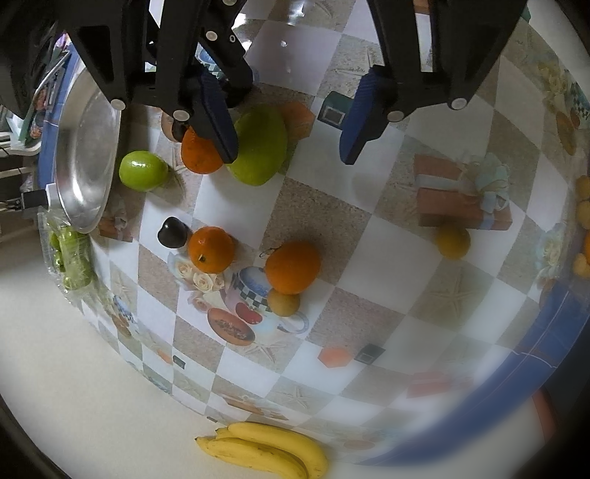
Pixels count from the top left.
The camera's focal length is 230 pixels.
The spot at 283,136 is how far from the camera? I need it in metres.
roughly 0.132 metres
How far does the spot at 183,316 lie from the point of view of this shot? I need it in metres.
roughly 0.216 metres
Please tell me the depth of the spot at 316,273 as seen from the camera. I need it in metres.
roughly 0.143 metres
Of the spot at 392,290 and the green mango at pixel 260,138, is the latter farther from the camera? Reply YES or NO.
NO
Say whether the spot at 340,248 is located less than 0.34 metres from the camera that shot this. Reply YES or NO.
YES
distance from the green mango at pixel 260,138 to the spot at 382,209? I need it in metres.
roughly 0.094 metres
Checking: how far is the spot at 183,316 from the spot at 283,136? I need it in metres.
roughly 0.213 metres
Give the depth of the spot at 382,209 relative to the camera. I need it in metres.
roughly 0.148 metres
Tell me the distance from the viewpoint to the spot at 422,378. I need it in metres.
roughly 0.163 metres
